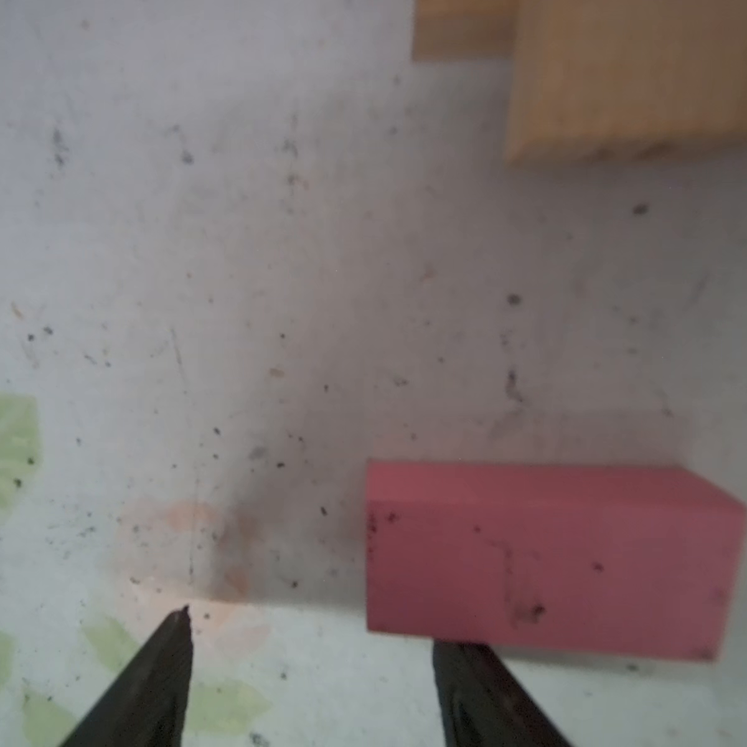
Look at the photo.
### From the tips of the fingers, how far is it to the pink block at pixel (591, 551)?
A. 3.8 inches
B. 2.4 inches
B. 2.4 inches

